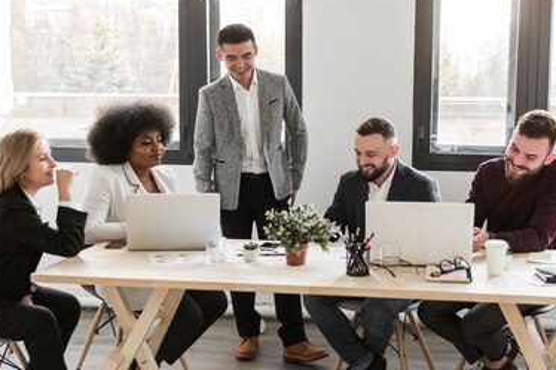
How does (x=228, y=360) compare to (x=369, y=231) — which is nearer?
(x=369, y=231)

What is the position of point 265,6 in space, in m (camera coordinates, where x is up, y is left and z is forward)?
(1.05, 0.07, 4.85)

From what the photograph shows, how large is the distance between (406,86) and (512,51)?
0.64 metres

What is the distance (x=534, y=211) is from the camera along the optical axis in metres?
3.58

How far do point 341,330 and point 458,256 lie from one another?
2.32 feet

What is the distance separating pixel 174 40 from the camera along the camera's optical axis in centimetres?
501

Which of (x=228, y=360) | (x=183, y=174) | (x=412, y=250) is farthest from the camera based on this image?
(x=183, y=174)

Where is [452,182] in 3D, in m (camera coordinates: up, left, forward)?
(0.02, -1.00, 4.64)

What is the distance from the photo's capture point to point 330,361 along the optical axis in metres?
4.14

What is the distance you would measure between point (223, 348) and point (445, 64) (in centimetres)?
202

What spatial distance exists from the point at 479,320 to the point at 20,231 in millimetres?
1859

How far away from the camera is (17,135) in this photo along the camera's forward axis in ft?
10.8

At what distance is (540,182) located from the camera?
3.59 meters

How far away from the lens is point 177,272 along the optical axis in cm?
294

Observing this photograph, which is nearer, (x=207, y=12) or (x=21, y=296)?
(x=21, y=296)

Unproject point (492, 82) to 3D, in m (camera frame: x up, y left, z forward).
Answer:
(0.59, -1.23, 4.66)

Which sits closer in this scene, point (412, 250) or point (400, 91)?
point (412, 250)

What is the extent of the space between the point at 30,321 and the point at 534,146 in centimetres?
216

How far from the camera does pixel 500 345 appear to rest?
3464mm

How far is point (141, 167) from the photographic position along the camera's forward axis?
377 cm

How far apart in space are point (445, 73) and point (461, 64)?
4.2 inches

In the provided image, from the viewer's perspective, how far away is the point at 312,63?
4.70 meters

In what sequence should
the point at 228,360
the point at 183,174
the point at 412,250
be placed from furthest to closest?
1. the point at 183,174
2. the point at 228,360
3. the point at 412,250
